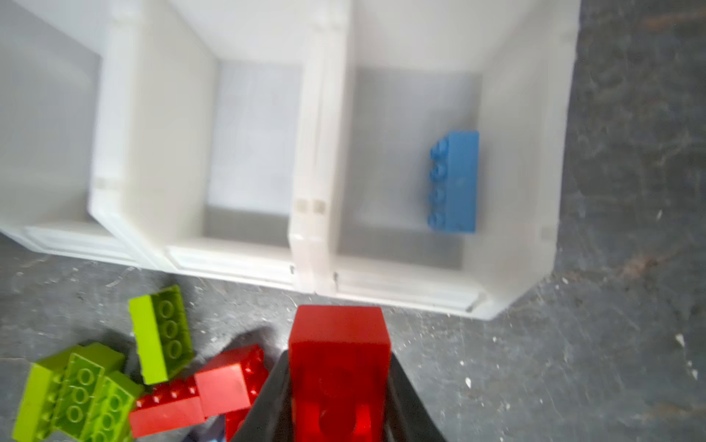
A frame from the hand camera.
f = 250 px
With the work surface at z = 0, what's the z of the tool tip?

4.3 inches

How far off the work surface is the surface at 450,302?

1.5 inches

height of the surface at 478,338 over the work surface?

0.0 inches

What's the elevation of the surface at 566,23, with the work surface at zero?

3.0 inches

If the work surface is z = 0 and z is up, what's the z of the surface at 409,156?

0.0 inches

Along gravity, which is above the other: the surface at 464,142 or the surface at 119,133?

the surface at 119,133

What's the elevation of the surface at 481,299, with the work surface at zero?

1.7 inches

